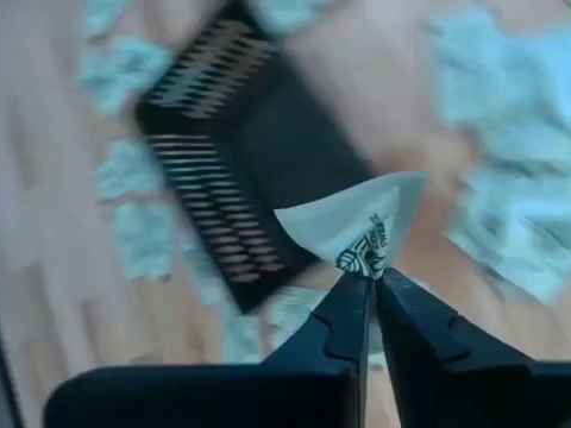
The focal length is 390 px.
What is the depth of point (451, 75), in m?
0.220
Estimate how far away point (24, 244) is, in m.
0.388
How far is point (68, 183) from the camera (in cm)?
35.7
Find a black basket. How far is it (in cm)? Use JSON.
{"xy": [256, 155], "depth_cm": 27.4}
